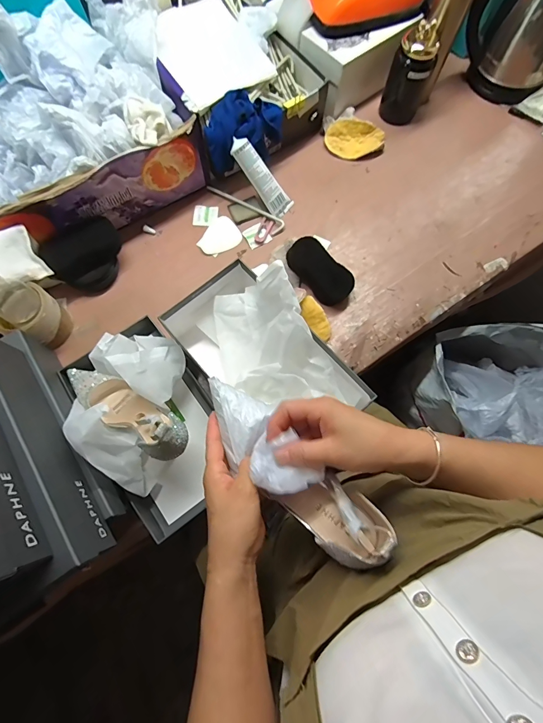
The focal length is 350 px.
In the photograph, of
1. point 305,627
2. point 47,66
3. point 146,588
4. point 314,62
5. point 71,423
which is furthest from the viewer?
point 146,588

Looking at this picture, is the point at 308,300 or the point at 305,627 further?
the point at 308,300

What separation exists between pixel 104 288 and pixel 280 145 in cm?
44.2

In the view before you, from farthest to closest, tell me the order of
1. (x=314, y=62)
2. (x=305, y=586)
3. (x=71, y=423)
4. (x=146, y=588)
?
(x=146, y=588) → (x=314, y=62) → (x=71, y=423) → (x=305, y=586)

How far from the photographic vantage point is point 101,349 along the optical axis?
0.53 metres

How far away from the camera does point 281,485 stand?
1.051 ft

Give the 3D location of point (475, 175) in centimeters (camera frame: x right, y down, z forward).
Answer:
(40.7, -37.1, 70.3)

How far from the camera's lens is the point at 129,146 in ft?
1.78

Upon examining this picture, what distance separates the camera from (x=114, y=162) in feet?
1.77

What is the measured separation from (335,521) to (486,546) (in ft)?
0.46

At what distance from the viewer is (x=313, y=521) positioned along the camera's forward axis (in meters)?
0.35

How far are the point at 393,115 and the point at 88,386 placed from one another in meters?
0.79

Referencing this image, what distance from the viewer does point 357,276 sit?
0.64 m

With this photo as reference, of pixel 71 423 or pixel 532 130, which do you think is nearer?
pixel 71 423

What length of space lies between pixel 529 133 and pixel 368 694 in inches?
38.02

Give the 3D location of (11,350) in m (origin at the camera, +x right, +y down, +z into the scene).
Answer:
(-0.342, -0.015, 0.465)

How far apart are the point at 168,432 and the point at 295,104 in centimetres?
60.5

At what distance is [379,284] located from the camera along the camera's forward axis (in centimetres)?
63.4

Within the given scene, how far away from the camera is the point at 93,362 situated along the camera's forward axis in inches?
21.35

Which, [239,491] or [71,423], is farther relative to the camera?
[71,423]

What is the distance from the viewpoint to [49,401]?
472 mm

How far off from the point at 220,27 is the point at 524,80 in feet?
2.10

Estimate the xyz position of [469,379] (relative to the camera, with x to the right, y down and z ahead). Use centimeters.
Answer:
(43.2, 4.0, 77.1)
